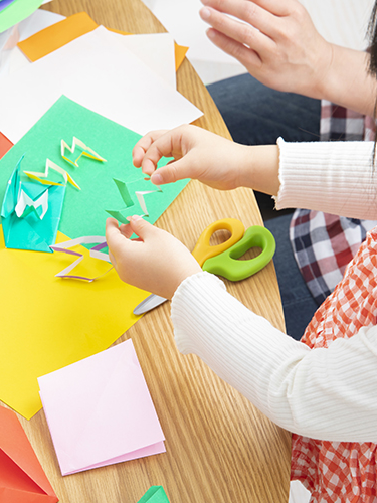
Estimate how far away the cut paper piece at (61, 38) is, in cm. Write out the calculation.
Edge pixels: (23, 54), (90, 17)
Physical span across the line of sight ≈ 11.1 cm
Apparent span = √((90 − 23)² + (54 − 17)²) = 77 px
Focal length ≈ 530 px
Depth = focal length × physical span / apparent span = 530 × 11.1 / 77 = 76.4 cm
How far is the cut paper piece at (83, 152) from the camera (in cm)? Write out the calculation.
Edge pixels: (61, 140), (106, 161)
Physical span across the line of sight ≈ 6.3 cm
Apparent span = √((106 − 61)² + (161 − 140)²) = 50 px
Depth = focal length × physical span / apparent span = 530 × 6.3 / 50 = 66.8 cm
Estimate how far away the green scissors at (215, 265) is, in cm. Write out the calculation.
Edge pixels: (135, 307), (270, 260)
Physical span across the line of sight ≈ 16.3 cm
Apparent span = √((270 − 135)² + (307 − 260)²) = 143 px
Depth = focal length × physical span / apparent span = 530 × 16.3 / 143 = 60.4 cm
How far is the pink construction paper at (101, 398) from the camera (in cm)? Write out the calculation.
Edge pixels: (83, 359), (118, 462)
Physical span across the line of sight ≈ 10.6 cm
Apparent span = √((118 − 83)² + (462 − 359)²) = 109 px
Depth = focal length × physical span / apparent span = 530 × 10.6 / 109 = 51.5 cm
